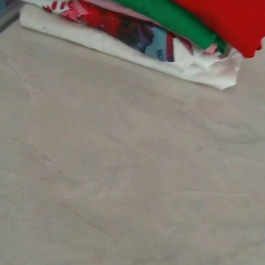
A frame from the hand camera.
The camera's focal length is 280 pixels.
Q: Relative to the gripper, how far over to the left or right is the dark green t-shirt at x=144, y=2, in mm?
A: Right by 12mm.
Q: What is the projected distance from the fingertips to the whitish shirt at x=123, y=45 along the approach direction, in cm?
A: 28.1cm.
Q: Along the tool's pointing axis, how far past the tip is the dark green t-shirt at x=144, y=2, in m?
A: 0.272m.
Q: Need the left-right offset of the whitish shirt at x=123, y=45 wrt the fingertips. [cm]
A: Left by 1.1cm.
